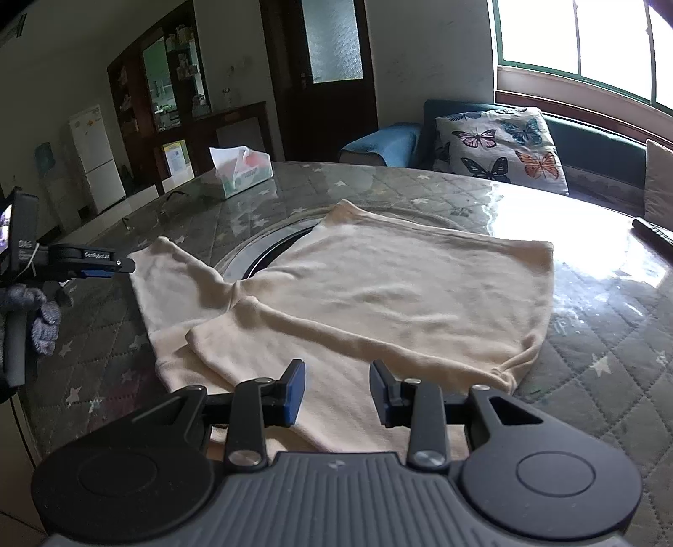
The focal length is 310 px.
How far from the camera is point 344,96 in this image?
2.015 meters

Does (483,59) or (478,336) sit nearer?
(478,336)

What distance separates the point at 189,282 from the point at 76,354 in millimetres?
165

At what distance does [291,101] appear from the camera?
2.203 metres

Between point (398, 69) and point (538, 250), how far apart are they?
6.153 feet

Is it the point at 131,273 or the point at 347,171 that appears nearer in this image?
the point at 131,273

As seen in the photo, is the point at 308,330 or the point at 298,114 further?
the point at 298,114

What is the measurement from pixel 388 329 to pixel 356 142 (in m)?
1.277

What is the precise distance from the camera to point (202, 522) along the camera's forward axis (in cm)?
3.9

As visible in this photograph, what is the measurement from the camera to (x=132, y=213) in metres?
0.592

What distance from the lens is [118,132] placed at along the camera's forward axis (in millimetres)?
3312

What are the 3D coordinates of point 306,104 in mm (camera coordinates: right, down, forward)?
(-239, -1533, 2211)

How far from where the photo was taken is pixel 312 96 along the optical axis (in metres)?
2.156

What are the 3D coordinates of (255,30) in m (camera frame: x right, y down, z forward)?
(-0.634, -2.076, 1.772)

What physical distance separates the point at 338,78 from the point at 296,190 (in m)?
2.195

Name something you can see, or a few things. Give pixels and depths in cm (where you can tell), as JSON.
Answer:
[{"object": "butterfly cushion", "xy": [500, 142], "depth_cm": 120.1}, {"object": "dark remote", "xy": [651, 234]}]

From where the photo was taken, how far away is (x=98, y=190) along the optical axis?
2.989 metres

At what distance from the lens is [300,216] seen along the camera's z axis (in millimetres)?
432
